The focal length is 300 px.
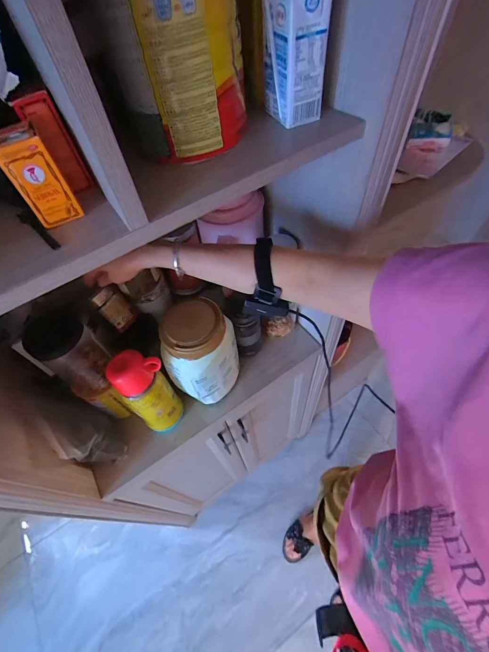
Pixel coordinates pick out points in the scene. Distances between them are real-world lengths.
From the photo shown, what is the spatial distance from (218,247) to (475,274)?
0.914 feet

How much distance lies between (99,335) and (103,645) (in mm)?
1173

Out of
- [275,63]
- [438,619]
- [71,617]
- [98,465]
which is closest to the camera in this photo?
[438,619]

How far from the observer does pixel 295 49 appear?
0.27 meters

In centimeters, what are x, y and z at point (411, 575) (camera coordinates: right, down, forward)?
(11.7, 17.5, 22.9)

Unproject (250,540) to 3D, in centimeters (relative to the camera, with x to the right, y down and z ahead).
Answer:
(1.8, 81.4, 120.0)

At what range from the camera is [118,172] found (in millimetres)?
218

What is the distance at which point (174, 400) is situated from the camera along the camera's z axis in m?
0.58

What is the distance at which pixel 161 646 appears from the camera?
1040mm

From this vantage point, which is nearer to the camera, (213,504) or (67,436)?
(67,436)

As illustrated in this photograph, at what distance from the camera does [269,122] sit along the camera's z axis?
336 mm

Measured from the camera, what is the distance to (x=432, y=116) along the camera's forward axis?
623 mm

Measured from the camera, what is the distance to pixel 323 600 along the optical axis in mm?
1075

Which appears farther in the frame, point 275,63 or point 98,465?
point 98,465

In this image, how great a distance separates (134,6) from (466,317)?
337 millimetres

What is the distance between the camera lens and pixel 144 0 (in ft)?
0.68

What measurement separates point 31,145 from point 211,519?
53.26 inches

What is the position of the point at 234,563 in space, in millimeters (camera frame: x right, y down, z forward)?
(-41, 873, 1163)

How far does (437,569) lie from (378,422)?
125.8cm

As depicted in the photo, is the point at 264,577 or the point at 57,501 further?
the point at 264,577

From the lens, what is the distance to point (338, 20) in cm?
31.1

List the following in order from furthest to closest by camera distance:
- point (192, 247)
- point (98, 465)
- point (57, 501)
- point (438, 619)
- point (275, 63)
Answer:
1. point (98, 465)
2. point (57, 501)
3. point (192, 247)
4. point (275, 63)
5. point (438, 619)

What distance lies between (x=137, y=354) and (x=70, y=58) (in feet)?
1.21
